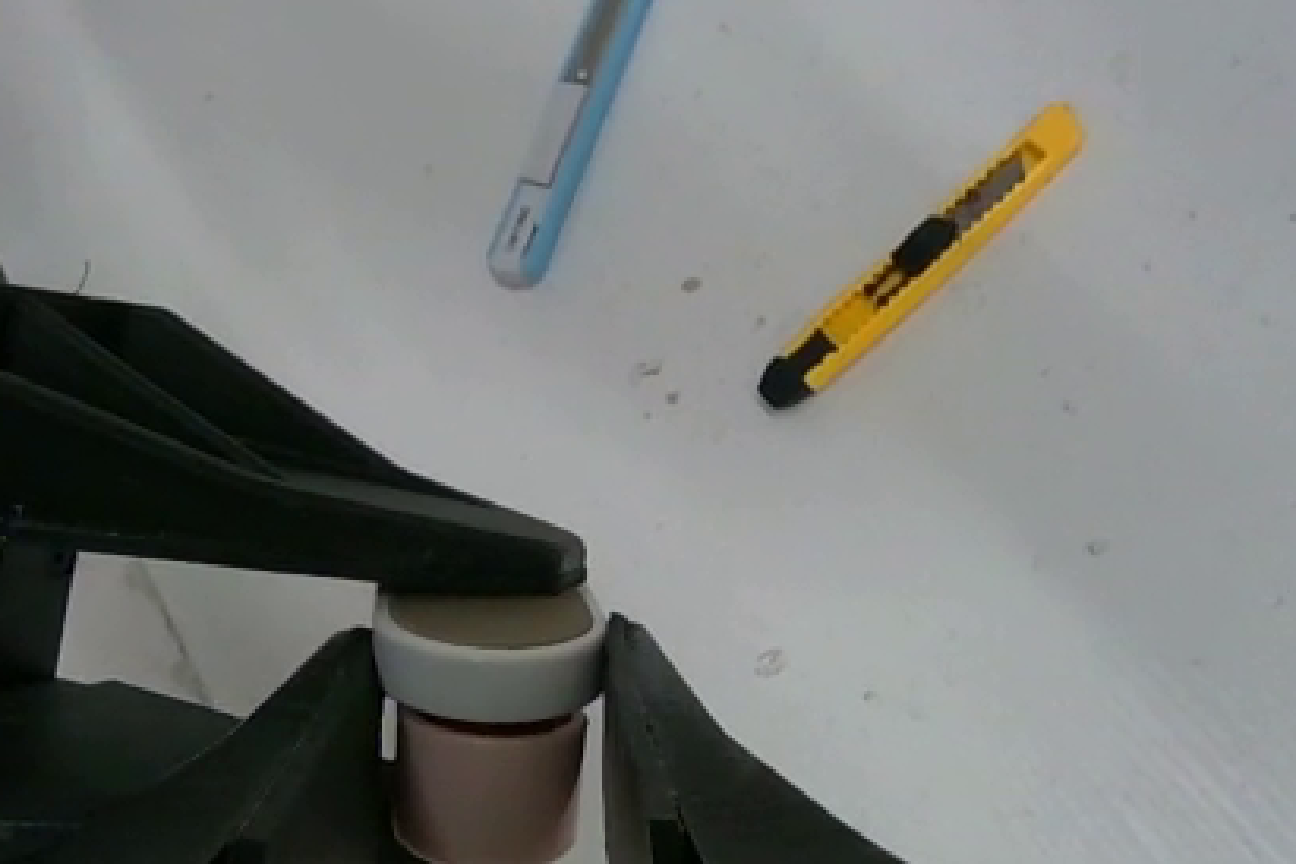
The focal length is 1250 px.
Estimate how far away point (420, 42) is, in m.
0.420
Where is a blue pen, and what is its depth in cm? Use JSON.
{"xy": [537, 216], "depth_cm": 37.2}
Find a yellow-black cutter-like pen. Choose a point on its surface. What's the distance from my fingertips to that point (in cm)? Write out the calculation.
Where the fingertips would meet: pixel (494, 655), depth: about 14.9 cm
Yellow-black cutter-like pen: pixel (1020, 171), depth: about 30.9 cm
Forward = object depth - fingertip depth = 30.9 - 14.9 = 16.0 cm
Right of the fingertips: about 12.5 cm
Down from the fingertips: about -10.0 cm
Total distance = sqrt(forward^2 + right^2 + down^2) = sqrt(16.0^2 + 12.5^2 + (-10.0)^2) = 22.6 cm
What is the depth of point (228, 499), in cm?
13.7
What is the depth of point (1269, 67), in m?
0.289
